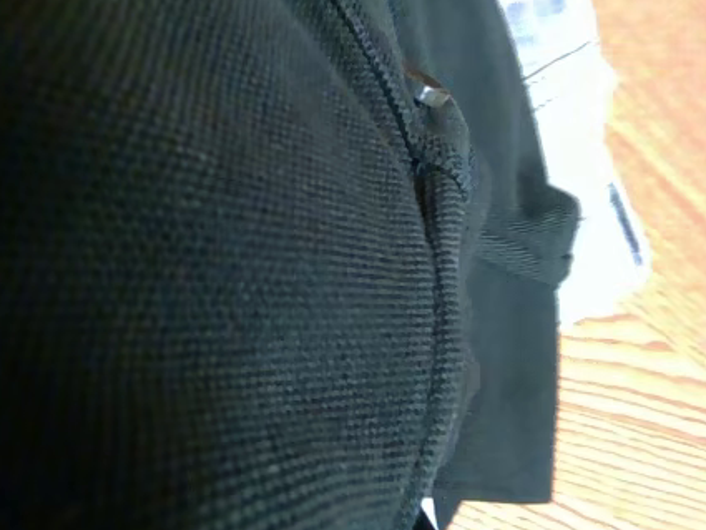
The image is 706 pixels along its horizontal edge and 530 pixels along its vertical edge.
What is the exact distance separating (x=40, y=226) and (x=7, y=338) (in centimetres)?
1.1

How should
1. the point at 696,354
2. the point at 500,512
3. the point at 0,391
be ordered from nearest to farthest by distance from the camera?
1. the point at 0,391
2. the point at 500,512
3. the point at 696,354

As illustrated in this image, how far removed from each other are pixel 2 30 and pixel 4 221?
0.063ft

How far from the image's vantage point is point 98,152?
0.181ft

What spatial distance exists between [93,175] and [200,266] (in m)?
0.016

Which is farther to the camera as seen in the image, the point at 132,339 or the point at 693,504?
the point at 693,504

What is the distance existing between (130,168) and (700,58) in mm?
428

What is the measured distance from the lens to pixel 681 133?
1.230 feet

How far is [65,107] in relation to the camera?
53 millimetres

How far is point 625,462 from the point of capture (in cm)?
36.9

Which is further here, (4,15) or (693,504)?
(693,504)

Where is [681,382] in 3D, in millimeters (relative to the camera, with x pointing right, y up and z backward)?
(226, -82, -397)

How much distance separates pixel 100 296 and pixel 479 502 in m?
0.292

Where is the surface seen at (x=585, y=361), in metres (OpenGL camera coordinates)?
(0.138, -0.058, -0.339)

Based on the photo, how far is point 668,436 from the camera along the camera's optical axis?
1.289 feet

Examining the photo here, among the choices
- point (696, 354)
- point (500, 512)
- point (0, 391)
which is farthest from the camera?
point (696, 354)

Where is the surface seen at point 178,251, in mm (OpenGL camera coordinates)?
(-20, 2, -61)

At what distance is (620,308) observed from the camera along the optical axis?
0.352m

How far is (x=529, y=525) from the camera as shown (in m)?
0.324

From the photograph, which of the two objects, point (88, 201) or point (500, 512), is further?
point (500, 512)

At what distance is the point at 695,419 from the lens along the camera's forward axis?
409 mm

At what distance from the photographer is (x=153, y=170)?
60 millimetres

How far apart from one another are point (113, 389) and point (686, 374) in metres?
0.435
